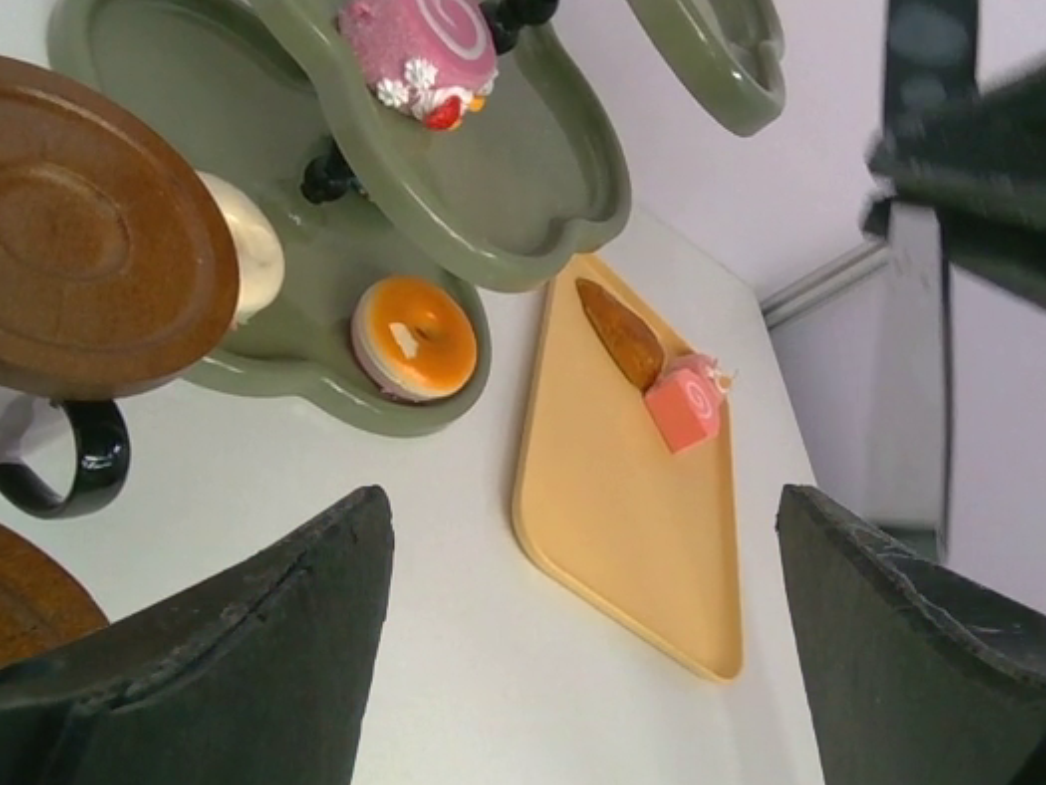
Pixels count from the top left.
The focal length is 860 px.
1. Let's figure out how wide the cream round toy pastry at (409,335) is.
2.8 inches
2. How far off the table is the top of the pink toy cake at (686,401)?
1.4 inches
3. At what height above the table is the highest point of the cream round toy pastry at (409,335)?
1.5 inches
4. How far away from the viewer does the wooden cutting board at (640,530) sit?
23.2 inches
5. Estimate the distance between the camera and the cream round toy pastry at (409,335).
17.4 inches
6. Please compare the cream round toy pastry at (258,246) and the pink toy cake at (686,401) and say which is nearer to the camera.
the cream round toy pastry
